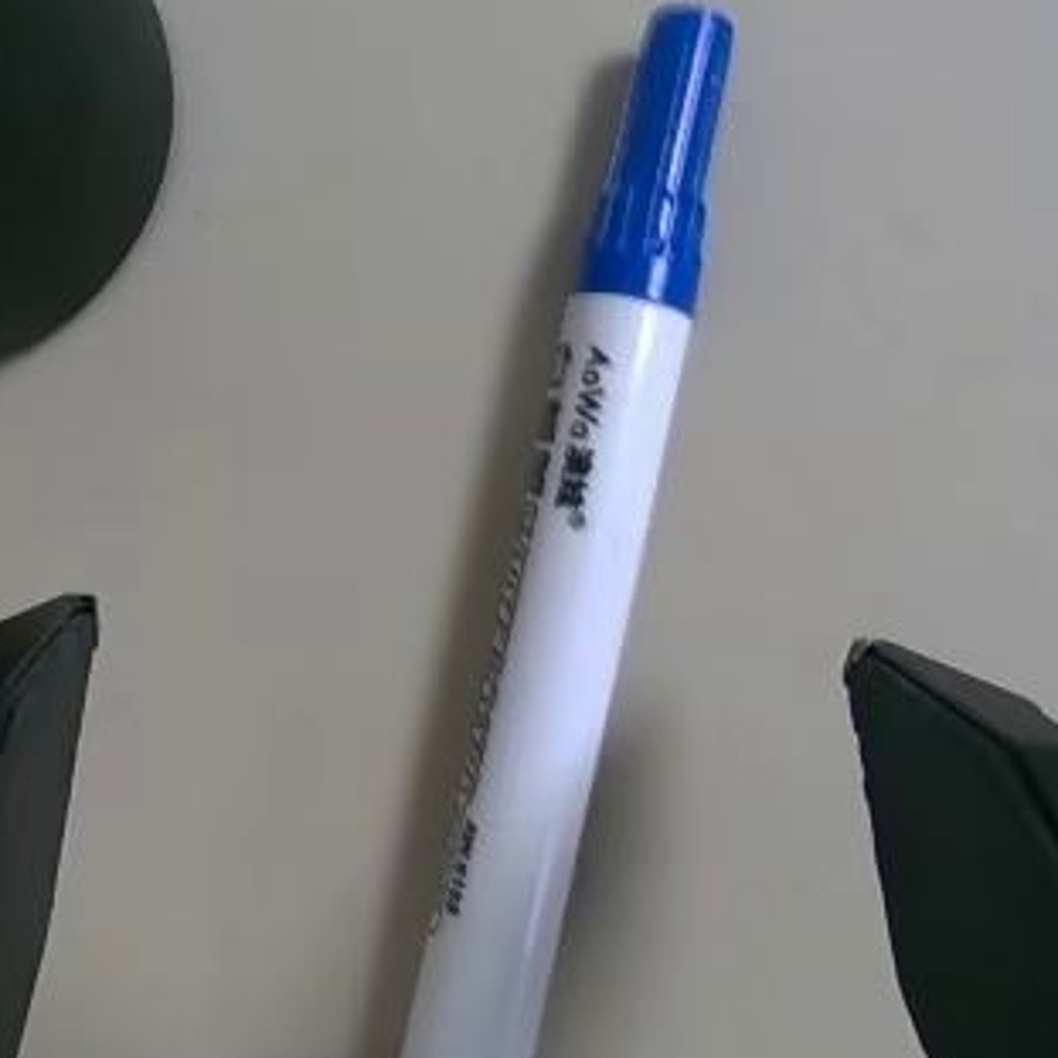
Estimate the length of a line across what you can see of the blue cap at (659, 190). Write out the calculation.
Actual span ~ 3.2 cm
Edges: (636, 298), (698, 9)
Span in pixels = sqrt((698 - 636)**2 + (298 - 9)**2) = 296 px
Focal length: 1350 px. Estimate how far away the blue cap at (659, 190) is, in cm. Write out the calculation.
Distance = focal length * actual span / span in pixels = 1350 * 3.2 / 296 = 14.6 cm
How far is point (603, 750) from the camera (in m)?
0.15
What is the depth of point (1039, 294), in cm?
14.5
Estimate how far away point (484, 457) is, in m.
0.15
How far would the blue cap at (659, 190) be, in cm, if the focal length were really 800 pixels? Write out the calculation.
Distance = focal length * actual span / span in pixels = 800 * 3.2 / 296 = 8.6 cm
